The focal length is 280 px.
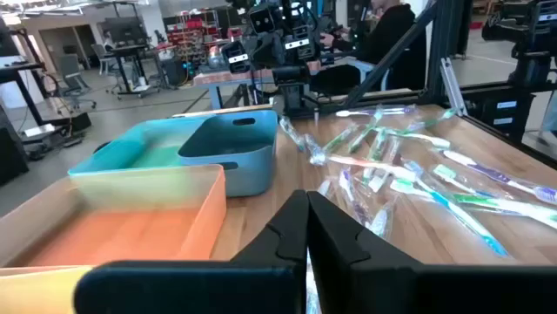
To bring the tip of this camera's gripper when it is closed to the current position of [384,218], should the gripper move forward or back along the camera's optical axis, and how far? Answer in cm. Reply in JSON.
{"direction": "forward", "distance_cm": 23.1}

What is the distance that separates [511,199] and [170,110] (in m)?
4.610

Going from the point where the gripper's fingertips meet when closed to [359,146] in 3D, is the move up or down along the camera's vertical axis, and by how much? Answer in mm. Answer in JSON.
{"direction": "up", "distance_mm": 45}

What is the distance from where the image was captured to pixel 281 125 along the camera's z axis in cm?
68.3

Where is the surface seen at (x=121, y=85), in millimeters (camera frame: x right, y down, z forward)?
(-3175, -1468, 5588)

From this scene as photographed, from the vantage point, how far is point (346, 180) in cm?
42.9

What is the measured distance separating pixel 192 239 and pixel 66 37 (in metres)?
6.094

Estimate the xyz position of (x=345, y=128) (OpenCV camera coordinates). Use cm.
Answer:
(14.9, -7.0, 64.2)

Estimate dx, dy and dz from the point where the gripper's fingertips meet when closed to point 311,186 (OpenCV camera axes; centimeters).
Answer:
(3.8, 2.2, 33.0)

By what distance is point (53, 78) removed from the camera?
178.42 inches

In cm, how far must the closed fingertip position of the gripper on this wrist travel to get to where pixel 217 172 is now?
28.7

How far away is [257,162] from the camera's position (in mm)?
387

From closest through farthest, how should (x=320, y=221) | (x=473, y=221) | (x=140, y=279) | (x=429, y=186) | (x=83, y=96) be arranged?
(x=140, y=279), (x=320, y=221), (x=473, y=221), (x=429, y=186), (x=83, y=96)

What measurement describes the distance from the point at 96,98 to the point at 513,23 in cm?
633.6

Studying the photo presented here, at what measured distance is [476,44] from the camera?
480.5cm

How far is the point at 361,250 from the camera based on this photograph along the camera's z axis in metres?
0.062

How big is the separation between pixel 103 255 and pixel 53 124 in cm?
464.9

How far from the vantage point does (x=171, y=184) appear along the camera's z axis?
396mm

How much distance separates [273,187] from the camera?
45.2cm

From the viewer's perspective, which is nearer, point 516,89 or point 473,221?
point 473,221

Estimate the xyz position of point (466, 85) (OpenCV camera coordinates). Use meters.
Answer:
(0.507, -0.201, 0.762)

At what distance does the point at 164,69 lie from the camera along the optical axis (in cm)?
538.7

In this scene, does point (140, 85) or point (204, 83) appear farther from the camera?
point (140, 85)

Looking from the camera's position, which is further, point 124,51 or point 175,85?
point 175,85

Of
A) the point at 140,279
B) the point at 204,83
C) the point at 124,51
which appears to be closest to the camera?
the point at 140,279

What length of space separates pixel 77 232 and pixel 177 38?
17.567ft

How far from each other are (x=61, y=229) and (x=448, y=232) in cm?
51.5
